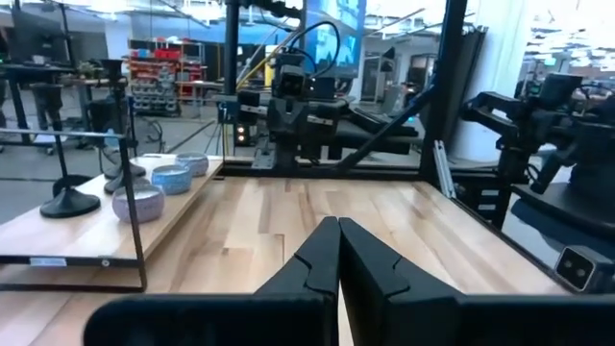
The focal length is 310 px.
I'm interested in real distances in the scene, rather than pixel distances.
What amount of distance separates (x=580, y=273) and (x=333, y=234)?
427 mm

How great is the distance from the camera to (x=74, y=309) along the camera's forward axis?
0.275m

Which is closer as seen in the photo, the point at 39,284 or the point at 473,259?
the point at 39,284

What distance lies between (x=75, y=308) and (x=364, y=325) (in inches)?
12.37

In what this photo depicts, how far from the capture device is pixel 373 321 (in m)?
0.067

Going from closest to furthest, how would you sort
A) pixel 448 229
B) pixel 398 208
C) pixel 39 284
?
pixel 39 284, pixel 448 229, pixel 398 208

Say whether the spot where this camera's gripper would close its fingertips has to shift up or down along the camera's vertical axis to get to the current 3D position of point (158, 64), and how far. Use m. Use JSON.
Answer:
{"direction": "up", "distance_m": 1.190}

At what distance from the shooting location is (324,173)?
609mm

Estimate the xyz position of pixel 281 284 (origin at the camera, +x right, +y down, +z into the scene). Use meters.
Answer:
(-0.006, 0.021, 0.062)

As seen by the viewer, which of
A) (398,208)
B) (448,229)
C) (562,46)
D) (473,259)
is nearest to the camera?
(473,259)

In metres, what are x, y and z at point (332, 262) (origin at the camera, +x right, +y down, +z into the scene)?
(0.005, 0.020, 0.072)

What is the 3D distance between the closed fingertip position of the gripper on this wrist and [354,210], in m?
0.377

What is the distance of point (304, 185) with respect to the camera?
0.553m

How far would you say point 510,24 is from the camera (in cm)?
194.2

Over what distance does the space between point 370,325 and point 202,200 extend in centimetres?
44.9

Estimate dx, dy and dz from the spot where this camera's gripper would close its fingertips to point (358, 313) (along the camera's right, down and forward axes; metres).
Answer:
(0.002, 0.015, -0.032)

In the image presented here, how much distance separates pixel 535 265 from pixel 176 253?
17.36 inches

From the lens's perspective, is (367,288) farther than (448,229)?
No

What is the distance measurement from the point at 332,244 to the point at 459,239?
405 mm

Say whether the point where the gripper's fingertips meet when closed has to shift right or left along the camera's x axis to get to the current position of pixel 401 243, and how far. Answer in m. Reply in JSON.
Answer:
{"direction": "right", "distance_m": 0.110}

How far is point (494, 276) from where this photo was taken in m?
0.360

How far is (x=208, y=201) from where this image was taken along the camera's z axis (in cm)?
47.8

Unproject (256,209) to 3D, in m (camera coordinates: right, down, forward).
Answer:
(-0.081, 0.049, 0.466)

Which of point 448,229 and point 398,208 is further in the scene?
point 398,208

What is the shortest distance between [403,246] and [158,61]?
3571 millimetres

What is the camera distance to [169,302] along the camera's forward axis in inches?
1.37

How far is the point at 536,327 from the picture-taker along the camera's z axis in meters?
0.036
